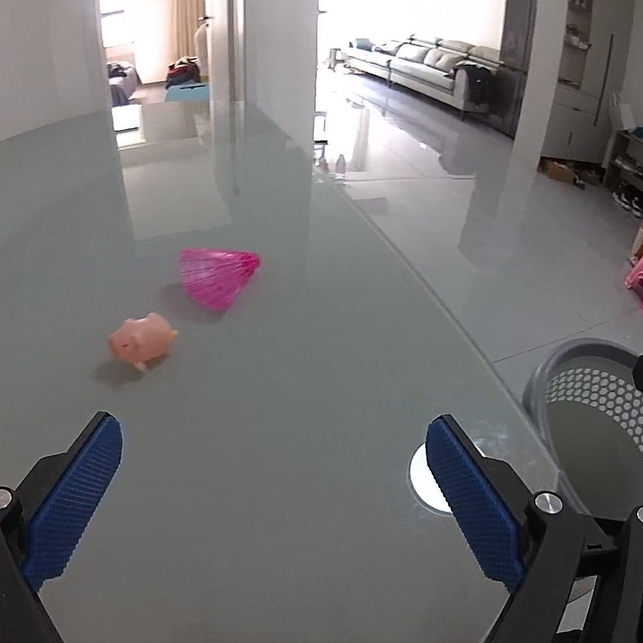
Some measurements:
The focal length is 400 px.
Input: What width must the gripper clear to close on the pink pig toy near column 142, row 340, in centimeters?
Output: 4.6
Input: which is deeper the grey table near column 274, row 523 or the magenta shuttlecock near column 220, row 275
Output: magenta shuttlecock
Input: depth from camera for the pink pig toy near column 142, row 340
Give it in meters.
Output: 0.280
